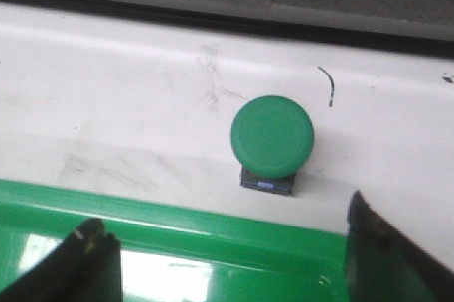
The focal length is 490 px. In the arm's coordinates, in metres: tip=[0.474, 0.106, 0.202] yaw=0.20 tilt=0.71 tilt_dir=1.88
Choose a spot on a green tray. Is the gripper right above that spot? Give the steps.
Green tray: at (227, 291)
Where the gripper would land: (261, 274)
Gap right in the picture ≈ -0.019 m
Gap up in the picture ≈ -0.008 m
Picture right, in the arm's axes = (cos(yaw), sin(yaw)) = (cos(0.20), sin(0.20)) = (0.980, 0.199)
Picture up, in the arm's axes = (-sin(yaw), cos(yaw)) = (-0.199, 0.980)
Move = gap right × picture right + gap up × picture up = -0.019 × (0.980, 0.199) + (-0.008) × (-0.199, 0.980) = (-0.017, -0.012) m
New position = tip + move = (0.474, 0.106) + (-0.017, -0.012) = (0.457, 0.094) m
Length of the move = √((-0.017)² + (-0.012)²) = 0.021 m
Lined up (within 0.02 m)? 0.021 ≥ 0.02, so no
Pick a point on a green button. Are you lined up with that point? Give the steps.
Green button: at (273, 132)
Where the gripper would land: (261, 274)
Gap right in the picture ≈ 0.012 m
Gap up in the picture ≈ 0.058 m
Picture right, in the arm's axes = (cos(yaw), sin(yaw)) = (cos(0.20), sin(0.20)) = (0.980, 0.199)
Picture up, in the arm's axes = (-sin(yaw), cos(yaw)) = (-0.199, 0.980)
Move = gap right × picture right + gap up × picture up = 0.012 × (0.980, 0.199) + 0.058 × (-0.199, 0.980) = (0.000, 0.059) m
New position = tip + move = (0.474, 0.106) + (0.000, 0.059) = (0.474, 0.165) m
Length of the move = √(0.000² + 0.059²) = 0.059 m
Lined up (within 0.02 m)? 0.059 ≥ 0.02, so no
